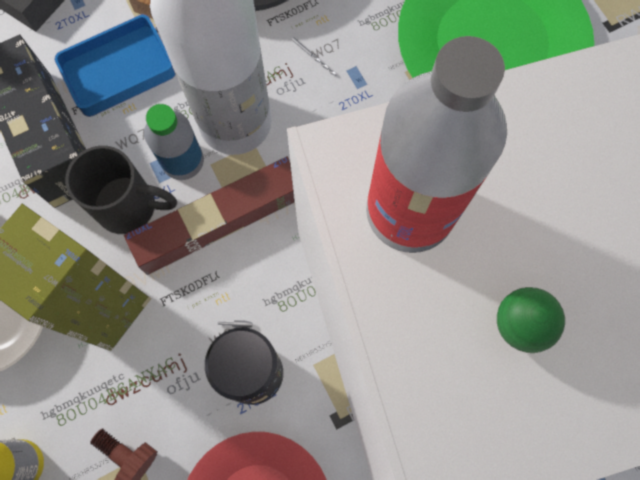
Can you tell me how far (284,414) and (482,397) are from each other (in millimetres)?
314

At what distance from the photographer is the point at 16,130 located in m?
0.703

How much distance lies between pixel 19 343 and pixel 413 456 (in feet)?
1.577

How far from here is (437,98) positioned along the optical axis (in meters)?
0.299

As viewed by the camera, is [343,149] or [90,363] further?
[90,363]

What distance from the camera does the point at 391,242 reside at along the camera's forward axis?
45.8 centimetres

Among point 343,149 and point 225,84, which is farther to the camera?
point 225,84

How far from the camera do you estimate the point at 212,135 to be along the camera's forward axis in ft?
2.448

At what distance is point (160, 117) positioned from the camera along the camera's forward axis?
678 millimetres

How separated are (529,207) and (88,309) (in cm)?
39.2

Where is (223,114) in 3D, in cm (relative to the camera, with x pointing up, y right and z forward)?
(12.9, -9.9, 68.8)

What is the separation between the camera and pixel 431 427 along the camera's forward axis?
0.437 metres

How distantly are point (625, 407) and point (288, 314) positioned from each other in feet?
1.248

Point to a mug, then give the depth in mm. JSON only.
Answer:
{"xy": [107, 184], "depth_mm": 775}

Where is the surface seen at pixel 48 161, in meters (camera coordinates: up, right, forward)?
(0.081, -0.281, 0.694)

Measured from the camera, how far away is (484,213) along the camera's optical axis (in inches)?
18.77

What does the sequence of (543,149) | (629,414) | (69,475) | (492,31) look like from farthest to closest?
(492,31) → (69,475) → (543,149) → (629,414)

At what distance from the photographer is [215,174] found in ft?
2.567
